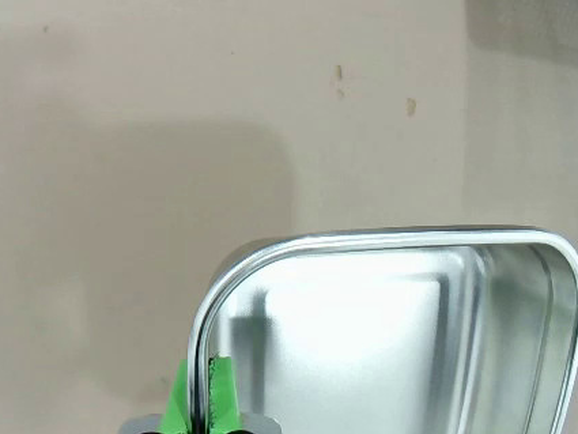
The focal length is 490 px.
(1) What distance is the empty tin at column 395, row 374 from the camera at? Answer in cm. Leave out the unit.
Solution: 21.6
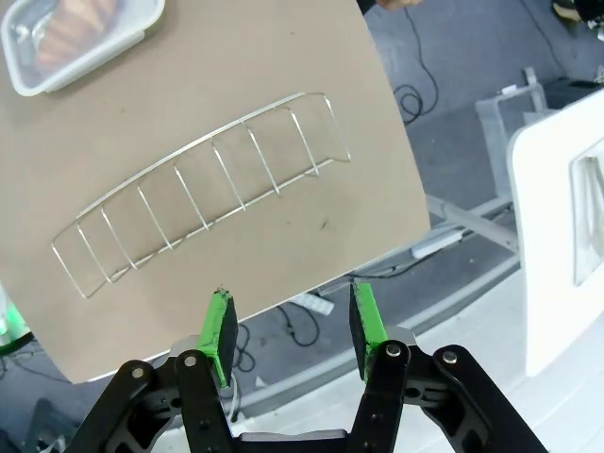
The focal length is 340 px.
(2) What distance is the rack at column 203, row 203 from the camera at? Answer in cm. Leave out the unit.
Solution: 39.3
